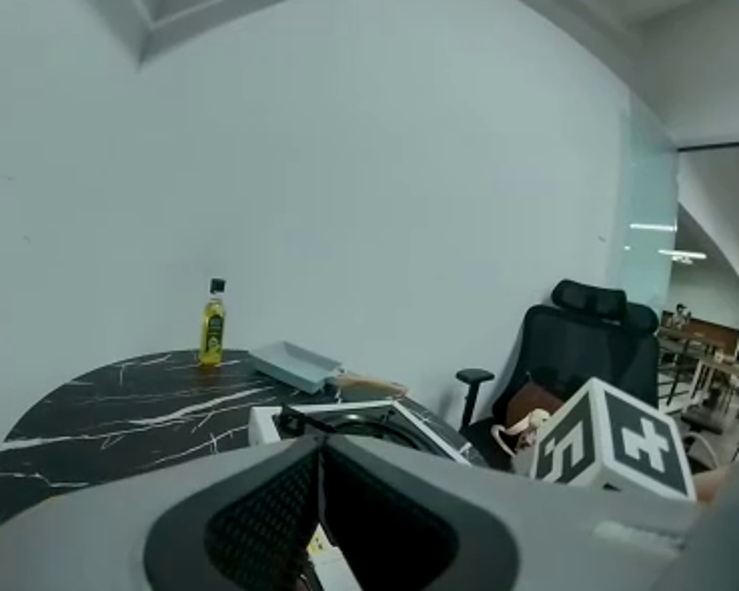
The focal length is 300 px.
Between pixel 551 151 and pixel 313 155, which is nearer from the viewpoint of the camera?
pixel 313 155

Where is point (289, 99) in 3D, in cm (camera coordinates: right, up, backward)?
(-26.9, 70.4, -93.3)

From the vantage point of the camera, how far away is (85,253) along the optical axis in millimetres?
712

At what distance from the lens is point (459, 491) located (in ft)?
0.231

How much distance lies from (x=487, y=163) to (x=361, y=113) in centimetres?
58.1

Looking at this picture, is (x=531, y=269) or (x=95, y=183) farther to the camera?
(x=531, y=269)

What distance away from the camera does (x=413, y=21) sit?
3.338 ft

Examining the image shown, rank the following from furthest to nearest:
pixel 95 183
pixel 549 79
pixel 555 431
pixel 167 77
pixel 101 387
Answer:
pixel 549 79 > pixel 167 77 > pixel 95 183 > pixel 101 387 > pixel 555 431

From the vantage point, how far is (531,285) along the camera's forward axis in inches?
55.41

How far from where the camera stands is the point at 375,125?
1044 millimetres

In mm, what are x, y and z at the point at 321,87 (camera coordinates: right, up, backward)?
(-157, 764, -959)

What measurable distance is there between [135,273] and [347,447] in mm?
1113

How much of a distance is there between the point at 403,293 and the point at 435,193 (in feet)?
1.370

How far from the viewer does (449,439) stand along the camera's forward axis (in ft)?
1.942

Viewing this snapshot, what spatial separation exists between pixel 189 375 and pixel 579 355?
152.4 cm

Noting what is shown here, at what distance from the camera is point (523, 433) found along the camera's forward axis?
1056mm

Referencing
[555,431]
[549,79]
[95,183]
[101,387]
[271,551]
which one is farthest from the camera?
[549,79]

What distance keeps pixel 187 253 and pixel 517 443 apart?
4.622ft

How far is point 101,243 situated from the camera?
784 millimetres

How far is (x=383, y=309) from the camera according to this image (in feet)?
3.852

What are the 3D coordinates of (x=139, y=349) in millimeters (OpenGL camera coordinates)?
(-827, -205, -900)

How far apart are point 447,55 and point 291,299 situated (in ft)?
4.000

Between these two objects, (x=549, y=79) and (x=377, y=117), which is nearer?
(x=377, y=117)
